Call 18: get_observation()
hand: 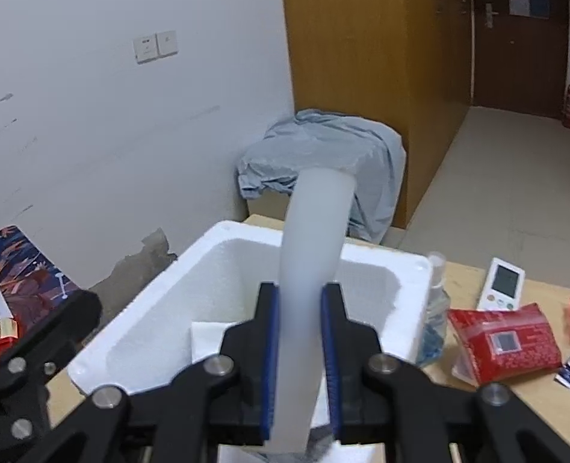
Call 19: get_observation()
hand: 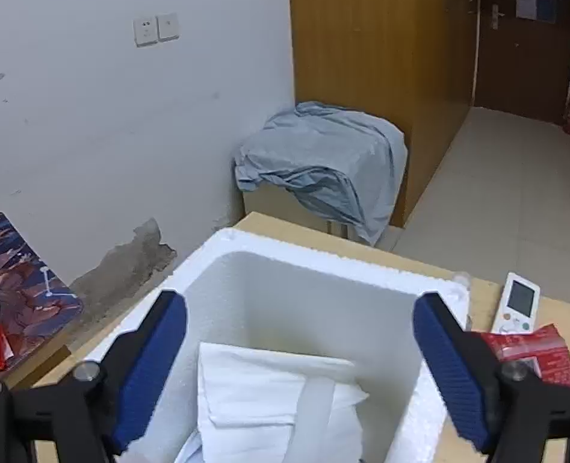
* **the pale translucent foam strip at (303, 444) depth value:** 0.7 ft
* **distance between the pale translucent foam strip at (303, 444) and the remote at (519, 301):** 1.0 ft
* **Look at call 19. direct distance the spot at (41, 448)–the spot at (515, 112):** 13.7 ft
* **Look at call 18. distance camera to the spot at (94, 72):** 2.9 ft
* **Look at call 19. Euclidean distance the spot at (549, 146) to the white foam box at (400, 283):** 10.7 ft
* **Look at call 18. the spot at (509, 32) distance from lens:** 9.1 ft
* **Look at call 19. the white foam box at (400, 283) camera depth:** 0.7 ft
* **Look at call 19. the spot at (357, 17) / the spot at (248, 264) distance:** 4.7 ft
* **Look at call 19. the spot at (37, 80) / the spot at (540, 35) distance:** 12.9 ft
